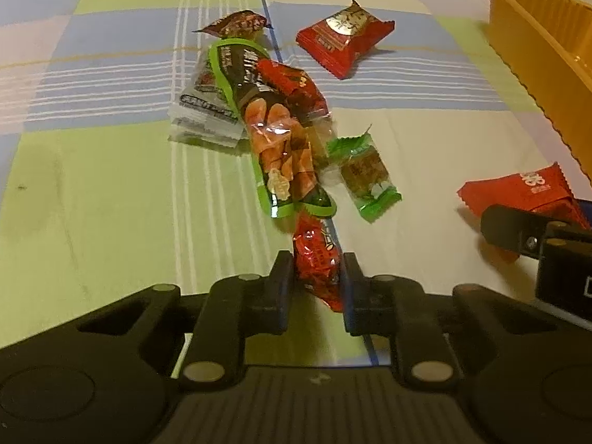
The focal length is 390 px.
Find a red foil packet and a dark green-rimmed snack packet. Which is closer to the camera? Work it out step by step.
Red foil packet: at (335, 41), depth ~ 27.0 cm
Dark green-rimmed snack packet: at (365, 175), depth ~ 19.7 cm
Comparison: 19.7 < 27.0
Closer: dark green-rimmed snack packet
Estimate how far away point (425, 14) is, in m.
0.371
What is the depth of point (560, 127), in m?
0.273
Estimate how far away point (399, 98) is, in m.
0.269
